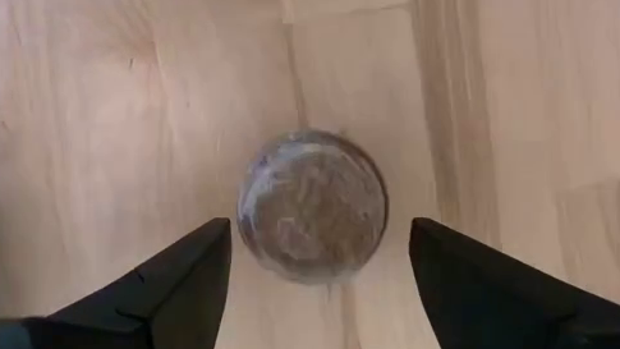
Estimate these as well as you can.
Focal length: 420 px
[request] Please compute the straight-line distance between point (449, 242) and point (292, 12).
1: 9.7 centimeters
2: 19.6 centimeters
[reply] 1
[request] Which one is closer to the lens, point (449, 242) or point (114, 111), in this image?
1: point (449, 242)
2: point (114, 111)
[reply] 1
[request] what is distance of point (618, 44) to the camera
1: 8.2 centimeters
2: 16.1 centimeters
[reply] 2
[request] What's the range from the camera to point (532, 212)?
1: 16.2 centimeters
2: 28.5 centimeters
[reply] 1
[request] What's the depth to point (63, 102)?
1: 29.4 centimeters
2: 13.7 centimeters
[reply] 2
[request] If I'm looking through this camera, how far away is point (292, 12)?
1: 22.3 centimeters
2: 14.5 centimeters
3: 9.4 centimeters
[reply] 2
